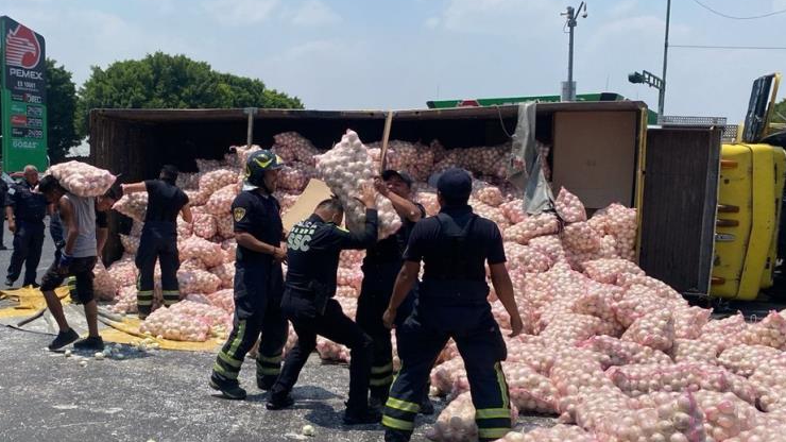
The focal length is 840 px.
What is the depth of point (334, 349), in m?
8.055
